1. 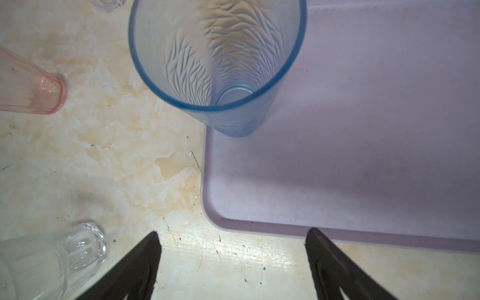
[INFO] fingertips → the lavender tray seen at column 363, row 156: 18.2 centimeters.
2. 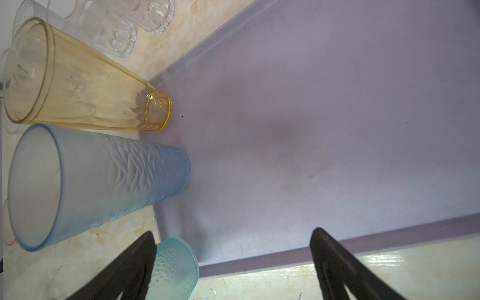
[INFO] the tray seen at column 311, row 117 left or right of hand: Right.
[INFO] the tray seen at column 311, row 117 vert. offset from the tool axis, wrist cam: 3.0 centimeters up.
